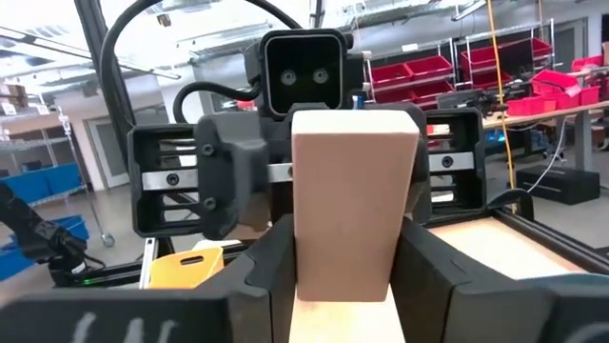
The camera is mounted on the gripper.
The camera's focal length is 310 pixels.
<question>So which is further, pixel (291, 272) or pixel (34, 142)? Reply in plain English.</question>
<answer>It's pixel (34, 142).</answer>
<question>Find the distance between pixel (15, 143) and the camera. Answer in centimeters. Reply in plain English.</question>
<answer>Roughly 307 centimeters.</answer>
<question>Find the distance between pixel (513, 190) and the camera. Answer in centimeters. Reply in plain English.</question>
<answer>About 65 centimeters from the camera.</answer>
